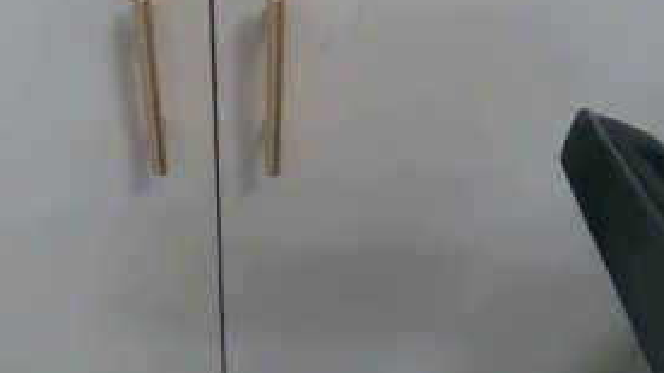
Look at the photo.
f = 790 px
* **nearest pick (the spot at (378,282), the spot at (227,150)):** The spot at (227,150)
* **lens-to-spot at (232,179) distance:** 55 centimeters
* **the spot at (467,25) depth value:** 48 centimeters
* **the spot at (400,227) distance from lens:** 61 centimeters
